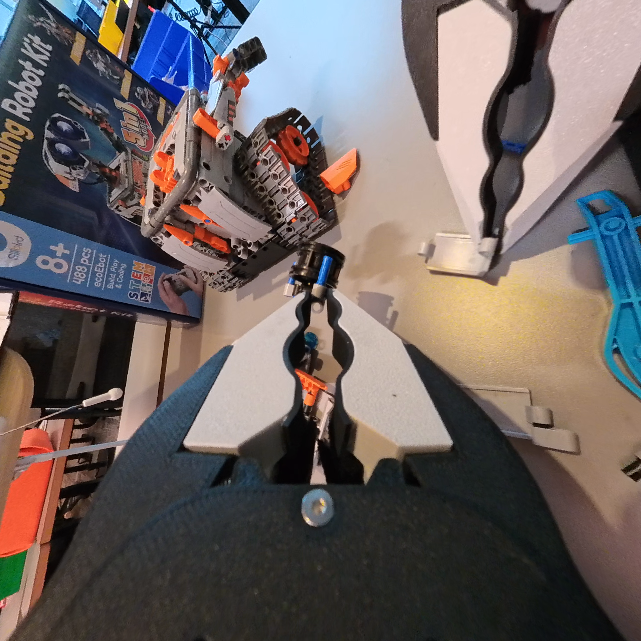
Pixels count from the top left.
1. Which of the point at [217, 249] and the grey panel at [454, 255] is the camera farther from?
the point at [217, 249]
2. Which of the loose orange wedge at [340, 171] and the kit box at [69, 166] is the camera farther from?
the kit box
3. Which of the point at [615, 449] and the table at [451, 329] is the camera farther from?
the table at [451, 329]
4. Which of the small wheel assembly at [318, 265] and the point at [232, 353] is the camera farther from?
the small wheel assembly at [318, 265]
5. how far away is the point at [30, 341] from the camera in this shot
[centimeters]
104.6 centimeters
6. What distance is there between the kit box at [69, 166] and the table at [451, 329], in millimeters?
397 millimeters
